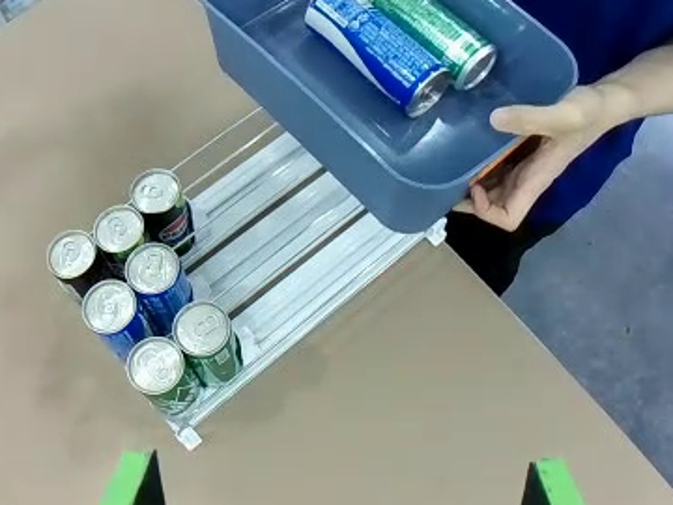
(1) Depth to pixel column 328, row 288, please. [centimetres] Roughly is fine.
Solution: 75 centimetres from the camera.
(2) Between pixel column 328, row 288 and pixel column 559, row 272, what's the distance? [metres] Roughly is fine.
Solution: Around 1.17 metres, point to point.
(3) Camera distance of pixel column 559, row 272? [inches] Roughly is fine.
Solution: Roughly 69 inches.
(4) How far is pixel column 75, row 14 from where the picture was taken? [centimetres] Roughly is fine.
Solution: Approximately 92 centimetres.
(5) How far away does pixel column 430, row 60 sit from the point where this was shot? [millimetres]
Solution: 542 millimetres.
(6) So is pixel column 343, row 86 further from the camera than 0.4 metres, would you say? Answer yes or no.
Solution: Yes
